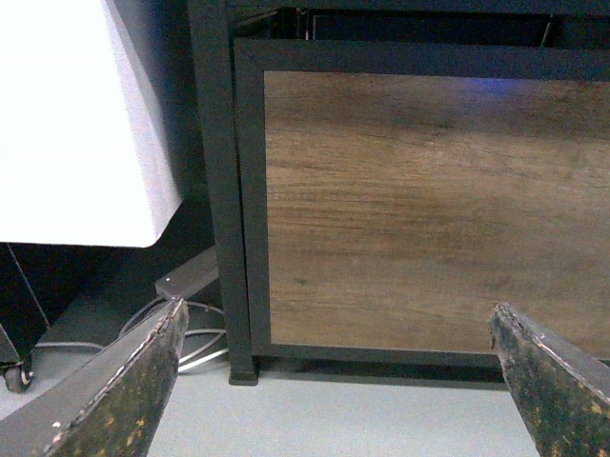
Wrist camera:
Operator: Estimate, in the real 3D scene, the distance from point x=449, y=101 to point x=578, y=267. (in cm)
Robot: The distance is about 27.5 cm.
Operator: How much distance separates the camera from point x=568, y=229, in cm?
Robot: Maybe 42.5 cm.
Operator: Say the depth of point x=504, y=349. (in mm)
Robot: The depth is 93 mm.
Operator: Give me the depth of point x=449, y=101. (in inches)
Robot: It's about 13.8 in away.
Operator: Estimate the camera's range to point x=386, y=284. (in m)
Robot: Depth: 0.485 m.
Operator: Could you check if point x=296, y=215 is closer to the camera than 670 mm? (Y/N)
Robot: Y
